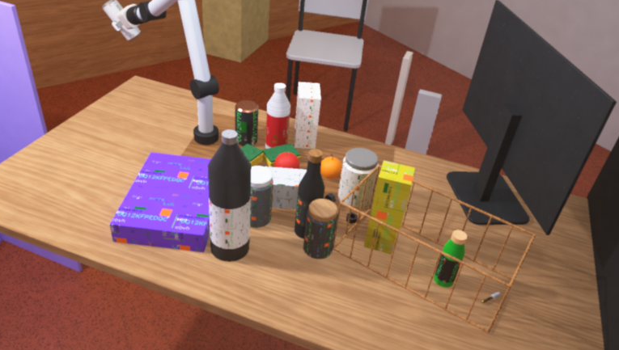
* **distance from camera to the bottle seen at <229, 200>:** 3.5 ft.
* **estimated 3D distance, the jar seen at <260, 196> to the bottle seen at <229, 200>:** 0.5 ft.
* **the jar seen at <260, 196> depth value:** 3.9 ft.
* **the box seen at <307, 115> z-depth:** 4.8 ft.
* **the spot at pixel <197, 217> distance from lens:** 3.9 ft.
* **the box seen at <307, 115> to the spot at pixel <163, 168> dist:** 1.4 ft.
